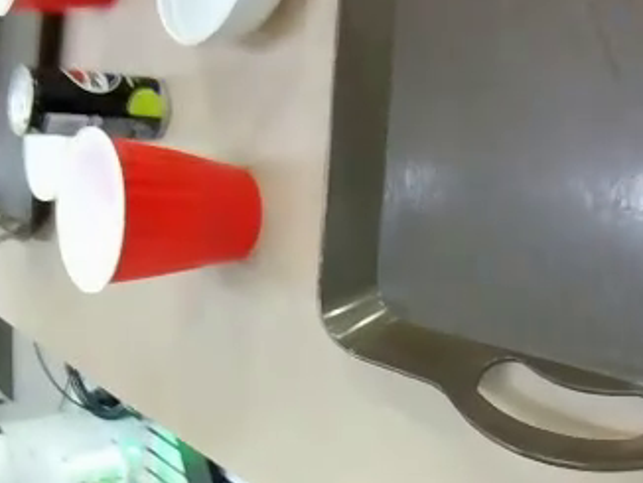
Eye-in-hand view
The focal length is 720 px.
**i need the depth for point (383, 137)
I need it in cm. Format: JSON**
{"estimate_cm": 37.0}

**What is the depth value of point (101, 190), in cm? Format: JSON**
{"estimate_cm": 41.5}

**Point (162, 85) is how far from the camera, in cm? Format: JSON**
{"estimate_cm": 56.4}

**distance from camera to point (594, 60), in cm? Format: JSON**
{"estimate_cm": 27.9}

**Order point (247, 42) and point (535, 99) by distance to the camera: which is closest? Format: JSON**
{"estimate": "point (535, 99)"}

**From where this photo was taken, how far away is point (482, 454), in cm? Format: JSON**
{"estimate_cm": 32.6}

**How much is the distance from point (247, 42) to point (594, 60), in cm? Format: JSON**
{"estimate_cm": 26.2}

